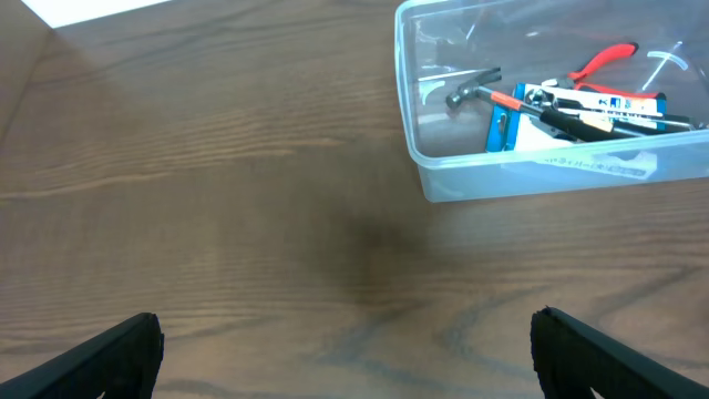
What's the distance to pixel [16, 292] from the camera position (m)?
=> 0.40 m
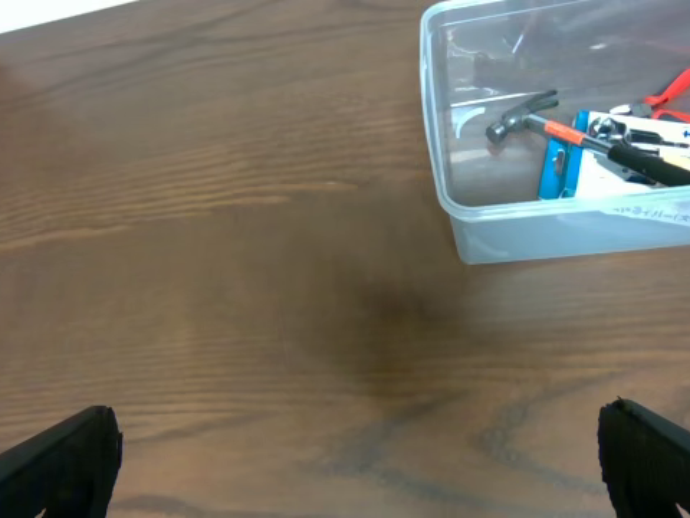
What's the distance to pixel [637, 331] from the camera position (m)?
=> 0.30 m
